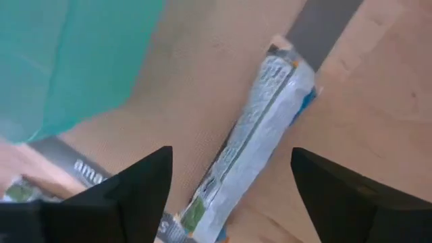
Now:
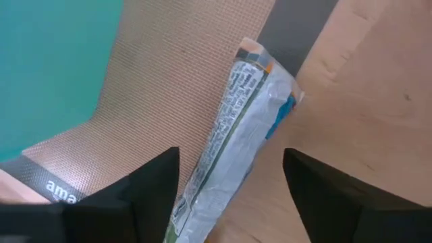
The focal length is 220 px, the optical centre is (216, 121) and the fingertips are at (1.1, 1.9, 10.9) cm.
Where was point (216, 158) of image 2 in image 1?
[247, 138]
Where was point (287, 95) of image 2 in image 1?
[311, 87]
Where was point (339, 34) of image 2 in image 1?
[357, 37]
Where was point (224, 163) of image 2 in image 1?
[254, 142]
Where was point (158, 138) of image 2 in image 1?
[189, 121]
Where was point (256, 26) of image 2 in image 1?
[285, 25]
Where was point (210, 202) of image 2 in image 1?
[239, 178]
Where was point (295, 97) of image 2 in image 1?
[316, 90]
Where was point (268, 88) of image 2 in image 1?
[295, 80]
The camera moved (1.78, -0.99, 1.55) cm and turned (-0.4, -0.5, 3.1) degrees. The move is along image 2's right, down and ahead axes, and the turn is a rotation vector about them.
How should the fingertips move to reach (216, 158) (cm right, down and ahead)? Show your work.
Same point in image 1: (247, 138)
Lens distortion: small
With the camera's turn undone = (247, 138) rotated by (0.4, 0.5, -3.1) degrees = (250, 135)
Disparity in x = 250 - 216 = 34 px
Pixels from centre = 250 - 216 = 34 px
Depth = (focal length * move right - pixels from centre * move ahead) / disparity = (220 * 1.78 - 34 * 1.55) / 34 = (391.6 - 52.7) / 34 = 338.9 / 34 = 10.0 cm
Right of the camera = (x - centre x) * depth / focal length = (216 - 216) * 10.0 / 220 = 0.0 cm
Down from the camera = (y - centre y) * depth / focal length = (158 - 121) * 10.0 / 220 = 1.7 cm
From the fingertips = (right, down, depth) - fingertips = (0.0, 1.7, 10.0) - (1.1, 1.9, 10.9) = (-1.1, -0.2, -0.9) cm
Between the fingers? yes
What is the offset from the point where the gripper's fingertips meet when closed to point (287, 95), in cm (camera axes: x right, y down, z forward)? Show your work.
Same point in image 1: (311, 87)
Lens distortion: small
With the camera's turn undone = (311, 87) rotated by (0.4, 0.5, -3.1) degrees = (311, 80)
Disparity in x = 311 - 287 = 24 px
Pixels from centre = 311 - 216 = 95 px
Depth = (focal length * move right - pixels from centre * move ahead) / disparity = (220 * 1.78 - 95 * 1.55) / 24 = (391.6 - 147.25) / 24 = 244.35 / 24 = 10.2 cm
Right of the camera = (x - centre x) * depth / focal length = (287 - 216) * 10.2 / 220 = 3.3 cm
Down from the camera = (y - centre y) * depth / focal length = (95 - 121) * 10.2 / 220 = -1.2 cm
From the fingertips = (right, down, depth) - fingertips = (3.3, -1.2, 10.2) - (1.1, 1.9, 10.9) = (2.2, -3.1, -0.7) cm
Between the fingers? no
